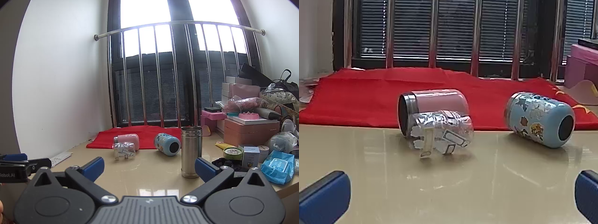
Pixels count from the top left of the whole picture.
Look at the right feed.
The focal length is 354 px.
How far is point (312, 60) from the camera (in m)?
1.06
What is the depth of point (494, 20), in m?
1.14
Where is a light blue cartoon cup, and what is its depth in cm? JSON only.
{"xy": [539, 119], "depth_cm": 59.1}
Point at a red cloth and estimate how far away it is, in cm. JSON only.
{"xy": [434, 79], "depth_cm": 90.0}
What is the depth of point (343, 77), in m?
0.83
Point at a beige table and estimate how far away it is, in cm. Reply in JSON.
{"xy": [466, 197], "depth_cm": 44.0}
